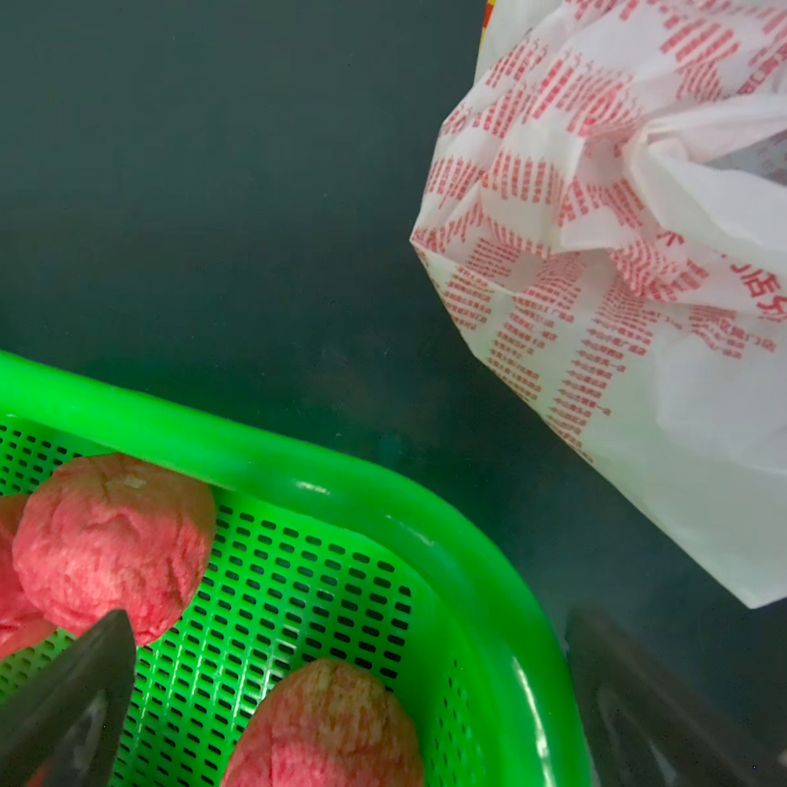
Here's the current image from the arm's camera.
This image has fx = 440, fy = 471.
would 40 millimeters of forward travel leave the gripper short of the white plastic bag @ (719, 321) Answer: yes
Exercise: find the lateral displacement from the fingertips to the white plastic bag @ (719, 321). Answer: Approximately 11 centimeters right.
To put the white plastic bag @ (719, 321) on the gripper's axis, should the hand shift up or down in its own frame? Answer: Move up.
